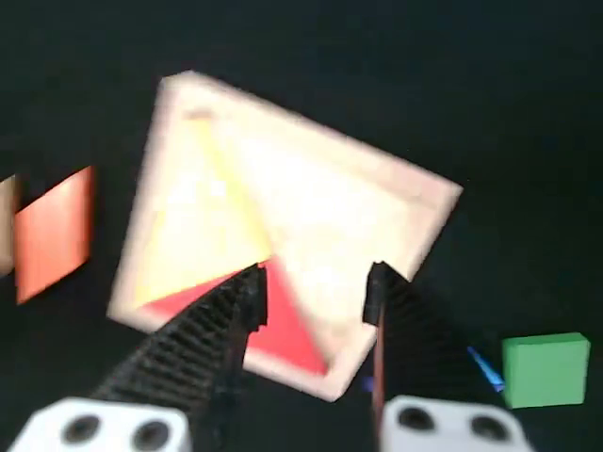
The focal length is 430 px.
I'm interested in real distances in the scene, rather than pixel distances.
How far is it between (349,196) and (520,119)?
7.5cm

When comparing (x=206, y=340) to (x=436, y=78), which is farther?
(x=436, y=78)

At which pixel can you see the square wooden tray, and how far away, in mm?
[339,217], 189 mm

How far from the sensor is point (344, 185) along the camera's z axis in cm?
18.4

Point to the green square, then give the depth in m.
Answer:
[545, 368], 0.198 m

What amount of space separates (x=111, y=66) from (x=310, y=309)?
13.6cm

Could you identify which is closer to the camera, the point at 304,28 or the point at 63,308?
the point at 304,28

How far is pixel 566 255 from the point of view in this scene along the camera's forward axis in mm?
192

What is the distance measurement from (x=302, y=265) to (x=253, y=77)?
84 mm

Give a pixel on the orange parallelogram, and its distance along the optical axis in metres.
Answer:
(55, 231), 0.198 metres

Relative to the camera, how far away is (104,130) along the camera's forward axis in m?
0.183

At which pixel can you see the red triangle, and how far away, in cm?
(283,323), 20.6 cm

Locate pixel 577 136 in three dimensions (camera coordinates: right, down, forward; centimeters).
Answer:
(11.4, -3.4, 17.4)

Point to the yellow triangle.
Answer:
[199,227]

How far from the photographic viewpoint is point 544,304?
20.0 centimetres

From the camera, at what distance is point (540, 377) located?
200mm

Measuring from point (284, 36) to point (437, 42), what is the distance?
0.194 ft

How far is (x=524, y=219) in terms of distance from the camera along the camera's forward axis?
187mm

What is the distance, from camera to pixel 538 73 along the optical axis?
16.7cm

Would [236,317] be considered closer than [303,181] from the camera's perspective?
Yes

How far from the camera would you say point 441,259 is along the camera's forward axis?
0.195 metres

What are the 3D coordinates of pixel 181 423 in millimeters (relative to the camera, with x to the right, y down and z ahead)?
(-20, 35, 75)
